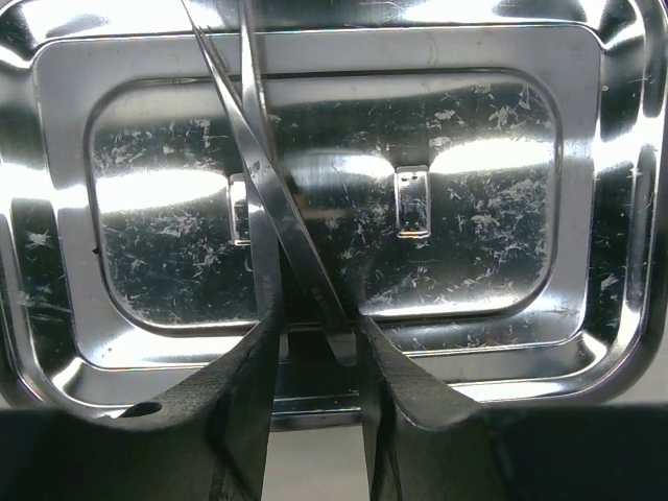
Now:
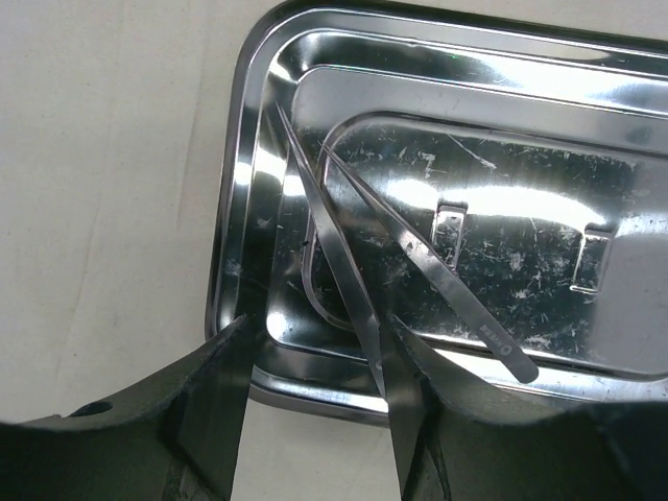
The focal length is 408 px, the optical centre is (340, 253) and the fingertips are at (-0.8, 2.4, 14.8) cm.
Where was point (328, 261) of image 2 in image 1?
[127, 265]
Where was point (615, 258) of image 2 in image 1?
[436, 192]
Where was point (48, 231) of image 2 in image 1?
out of view
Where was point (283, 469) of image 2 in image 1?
out of view
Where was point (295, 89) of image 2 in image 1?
[30, 74]
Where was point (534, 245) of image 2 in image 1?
[346, 197]
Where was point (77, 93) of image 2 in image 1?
out of view
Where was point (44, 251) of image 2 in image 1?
out of view
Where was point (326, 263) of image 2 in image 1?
[126, 268]
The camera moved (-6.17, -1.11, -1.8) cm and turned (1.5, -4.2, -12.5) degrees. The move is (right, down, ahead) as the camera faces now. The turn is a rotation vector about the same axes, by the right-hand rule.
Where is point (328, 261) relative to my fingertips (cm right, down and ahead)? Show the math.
Match in image 1: (127, 265)
Lens distortion: small
With the camera's turn undone = (127, 265) rotated by (-1.5, 4.2, 12.5) degrees = (165, 233)
Parallax in x = 165 - 328 = -163 px
Pixels from centre = 165 - 340 = -175 px
Depth = (focal length · move right - pixels from centre · move ahead) / parallax = (408 · (-6.17) - (-175) · (-1.8)) / (-163) = (-2517.36 - 315) / (-163) = -2832.36 / (-163) = 17.4 cm
Right of the camera = (x - centre x) · depth / focal length = (328 - 340) · 17.4 / 408 = -0.5 cm
Down from the camera = (y - centre y) · depth / focal length = (261 - 253) · 17.4 / 408 = 0.3 cm
From the fingertips = (right, down, depth) - fingertips = (-0.5, 0.3, 17.4) - (-0.8, 2.4, 14.8) = (0.3, -2.1, 2.6) cm
Is that point where the fingertips would close? no
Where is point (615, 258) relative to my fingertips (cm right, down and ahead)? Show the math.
Match in image 1: (436, 192)
Lens distortion: small
With the camera's turn undone = (436, 192) rotated by (-1.5, 4.2, 12.5) degrees = (478, 228)
Parallax in x = 478 - 615 = -137 px
Pixels from centre = 478 - 340 = 138 px
Depth = (focal length · move right - pixels from centre · move ahead) / parallax = (408 · (-6.17) - 138 · (-1.8)) / (-137) = (-2517.36 - (-248.4)) / (-137) = -2268.96 / (-137) = 16.6 cm
Right of the camera = (x - centre x) · depth / focal length = (615 - 340) · 16.6 / 408 = 11.2 cm
Down from the camera = (y - centre y) · depth / focal length = (258 - 253) · 16.6 / 408 = 0.2 cm
From the fingertips = (right, down, depth) - fingertips = (11.2, 0.2, 16.6) - (-0.8, 2.4, 14.8) = (12.0, -2.2, 1.8) cm
Is that point where the fingertips would close? no
